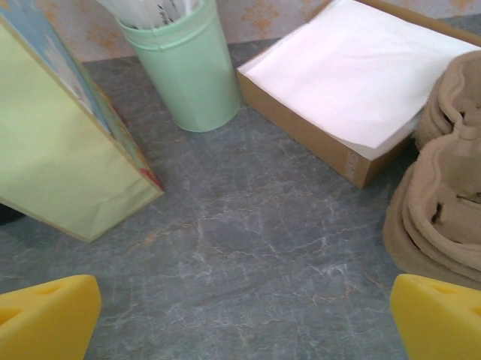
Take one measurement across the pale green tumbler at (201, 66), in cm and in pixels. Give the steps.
True size: about 9.8 cm
Endpoints: (151, 80), (230, 59)
Size in the image = sqrt((230 - 151)^2 + (80 - 59)^2) = 82 px
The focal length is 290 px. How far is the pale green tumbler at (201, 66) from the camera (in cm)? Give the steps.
Distance from the camera = focal length * true size / size in the image = 290 * 9.8 / 82 = 34.7 cm
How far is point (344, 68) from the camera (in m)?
0.350
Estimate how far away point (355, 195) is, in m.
0.320
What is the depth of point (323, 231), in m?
0.308
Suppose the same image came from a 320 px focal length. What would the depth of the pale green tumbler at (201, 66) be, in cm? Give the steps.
Distance from the camera = focal length * true size / size in the image = 320 * 9.8 / 82 = 38.2 cm
